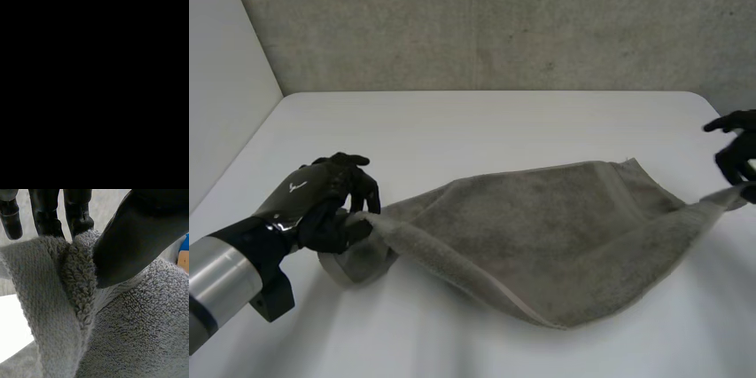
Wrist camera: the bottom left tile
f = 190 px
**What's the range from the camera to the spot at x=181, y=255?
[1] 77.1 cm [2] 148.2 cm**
2

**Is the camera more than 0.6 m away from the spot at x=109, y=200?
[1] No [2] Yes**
2

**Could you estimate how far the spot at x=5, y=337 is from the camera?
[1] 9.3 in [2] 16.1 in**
2

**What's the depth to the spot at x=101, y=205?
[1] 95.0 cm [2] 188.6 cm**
1

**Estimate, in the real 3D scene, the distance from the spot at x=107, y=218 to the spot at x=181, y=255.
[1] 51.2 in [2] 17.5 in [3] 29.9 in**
3

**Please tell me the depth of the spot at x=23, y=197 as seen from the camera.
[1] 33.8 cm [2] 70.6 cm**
2

